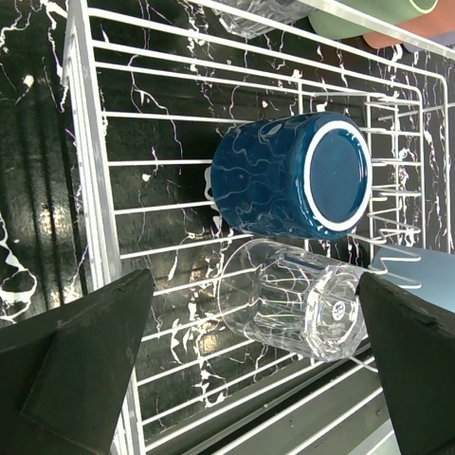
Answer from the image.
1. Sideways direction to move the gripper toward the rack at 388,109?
Right.
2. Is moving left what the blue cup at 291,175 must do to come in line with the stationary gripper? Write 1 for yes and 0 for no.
1
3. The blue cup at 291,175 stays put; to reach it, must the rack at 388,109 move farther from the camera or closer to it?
Closer.
